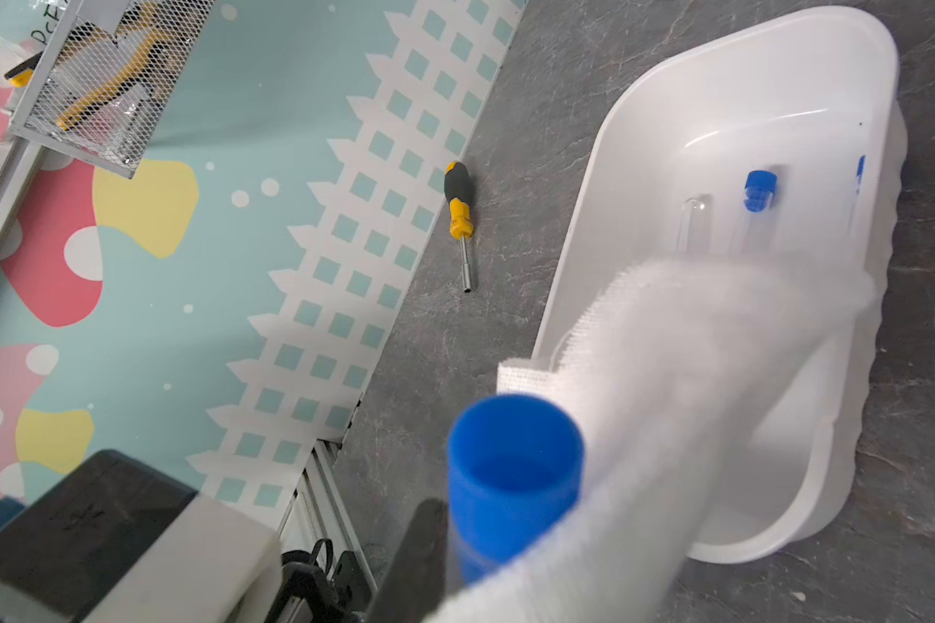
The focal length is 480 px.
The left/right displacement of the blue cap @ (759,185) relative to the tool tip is 0.157 m right.
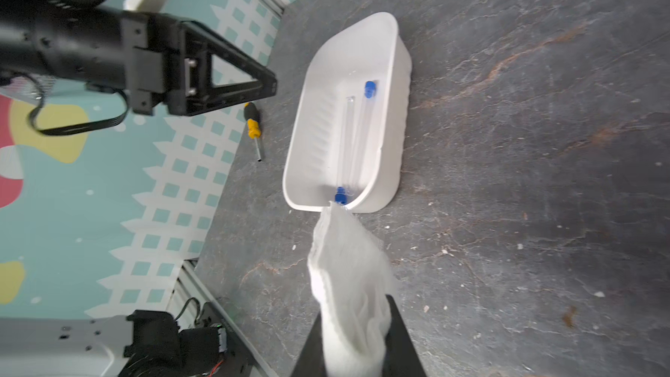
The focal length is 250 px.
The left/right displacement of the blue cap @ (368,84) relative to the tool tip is 0.019 m right.
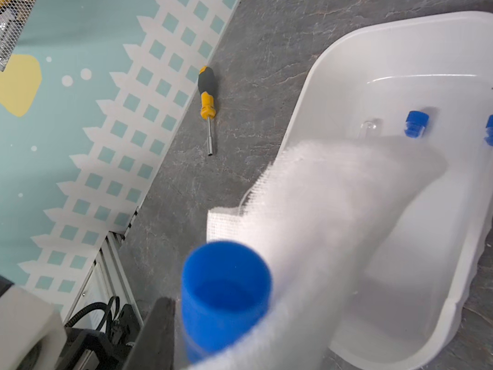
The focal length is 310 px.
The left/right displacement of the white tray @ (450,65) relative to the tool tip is 0.210 m right.
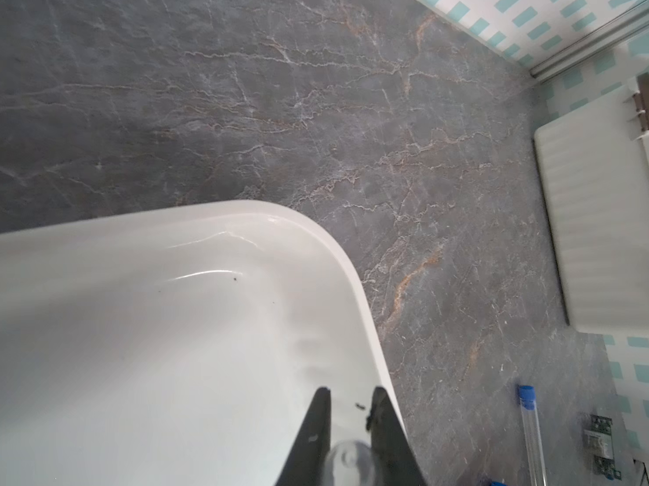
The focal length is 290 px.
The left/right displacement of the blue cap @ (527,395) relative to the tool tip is 0.193 m right.
